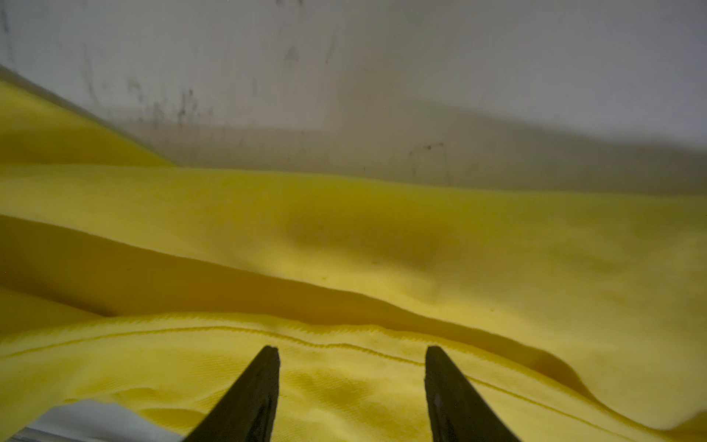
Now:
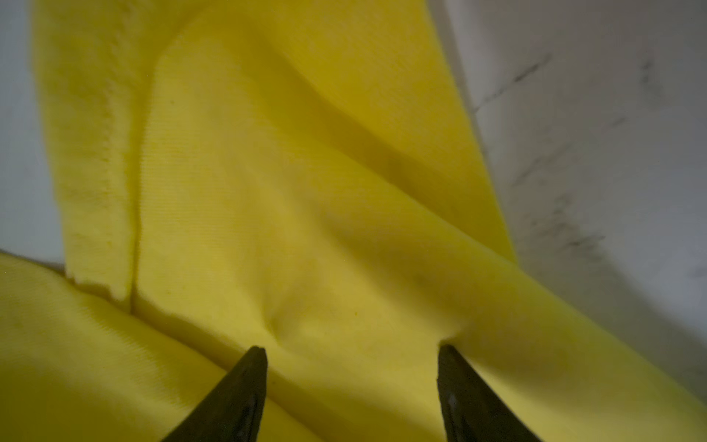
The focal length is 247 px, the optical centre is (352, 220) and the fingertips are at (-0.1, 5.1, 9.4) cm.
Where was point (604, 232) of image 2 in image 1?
[187, 85]
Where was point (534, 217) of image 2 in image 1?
[134, 115]
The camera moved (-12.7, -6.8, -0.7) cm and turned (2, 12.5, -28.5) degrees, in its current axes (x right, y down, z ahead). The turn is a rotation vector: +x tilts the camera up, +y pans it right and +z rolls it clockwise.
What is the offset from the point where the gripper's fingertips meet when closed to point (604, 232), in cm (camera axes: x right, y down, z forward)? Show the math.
In image 1: (187, 85)
Lens distortion: small
Without the rotation = (187, 85) rotated by (-2, -12.5, 28.5) degrees = (205, -7)
Disparity in x = 205 - 604 = -399 px
Pixels from centre = 205 - 352 = -147 px
Depth = (focal length · move right - pixels from centre · move ahead) / disparity = (247 · (-12.7) - (-147) · (-0.7)) / (-399) = (-3136.9 - 102.9) / (-399) = -3239.8 / (-399) = 8.1 cm
Right of the camera = (x - centre x) · depth / focal length = (604 - 352) · 8.1 / 247 = 8.3 cm
Down from the camera = (y - centre y) · depth / focal length = (232 - 220) · 8.1 / 247 = 0.4 cm
From the fingertips = (right, down, depth) - fingertips = (8.3, 0.4, 8.1) - (-0.1, 5.1, 9.4) = (8.4, -4.7, -1.3) cm
Between the fingers? no
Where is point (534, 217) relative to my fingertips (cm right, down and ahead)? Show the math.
In image 1: (134, 115)
Lens distortion: small
Without the rotation = (134, 115) rotated by (-2, -12.5, 28.5) degrees = (124, -20)
Disparity in x = 124 - 534 = -410 px
Pixels from centre = 124 - 352 = -228 px
Depth = (focal length · move right - pixels from centre · move ahead) / disparity = (247 · (-12.7) - (-228) · (-0.7)) / (-410) = (-3136.9 - 159.6) / (-410) = -3296.5 / (-410) = 8.0 cm
Right of the camera = (x - centre x) · depth / focal length = (534 - 352) · 8.0 / 247 = 5.9 cm
Down from the camera = (y - centre y) · depth / focal length = (217 - 220) · 8.0 / 247 = -0.1 cm
From the fingertips = (right, down, depth) - fingertips = (5.9, -0.1, 8.0) - (-0.1, 5.1, 9.4) = (6.0, -5.2, -1.4) cm
Between the fingers? no
